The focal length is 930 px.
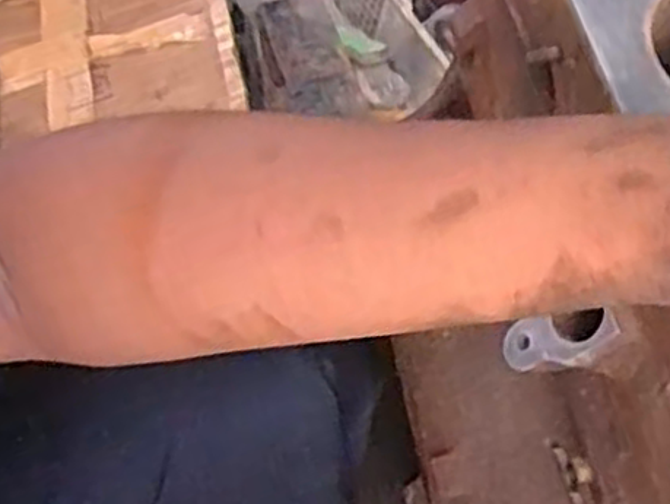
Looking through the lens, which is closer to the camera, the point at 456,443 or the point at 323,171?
the point at 323,171

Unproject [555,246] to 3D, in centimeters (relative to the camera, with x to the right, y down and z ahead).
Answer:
(6.0, -0.2, 24.8)

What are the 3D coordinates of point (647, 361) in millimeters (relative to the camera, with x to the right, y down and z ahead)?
(125, 44, 363)

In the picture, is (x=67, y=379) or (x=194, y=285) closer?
(x=194, y=285)

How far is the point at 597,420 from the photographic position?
436mm

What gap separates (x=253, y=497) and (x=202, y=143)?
15.2 cm

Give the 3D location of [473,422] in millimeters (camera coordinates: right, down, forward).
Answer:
(86, 105, 568)

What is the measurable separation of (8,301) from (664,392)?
239mm

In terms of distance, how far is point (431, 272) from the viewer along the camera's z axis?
0.873ft

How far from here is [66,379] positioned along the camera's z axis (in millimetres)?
380

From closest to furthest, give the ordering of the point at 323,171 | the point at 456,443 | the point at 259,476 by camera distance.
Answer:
the point at 323,171
the point at 259,476
the point at 456,443

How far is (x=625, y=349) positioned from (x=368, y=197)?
15.6 centimetres

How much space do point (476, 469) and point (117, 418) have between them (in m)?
0.261

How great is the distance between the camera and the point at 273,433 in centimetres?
36.2

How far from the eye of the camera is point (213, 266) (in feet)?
0.962

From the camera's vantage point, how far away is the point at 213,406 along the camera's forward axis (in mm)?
365

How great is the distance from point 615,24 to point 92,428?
0.261m

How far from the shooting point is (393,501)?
73.7 centimetres

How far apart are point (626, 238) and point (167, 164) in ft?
0.488

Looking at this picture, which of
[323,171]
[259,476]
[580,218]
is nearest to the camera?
[580,218]

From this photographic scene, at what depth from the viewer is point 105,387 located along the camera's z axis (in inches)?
14.78

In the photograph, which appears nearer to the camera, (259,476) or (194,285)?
(194,285)

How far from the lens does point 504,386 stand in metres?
0.559
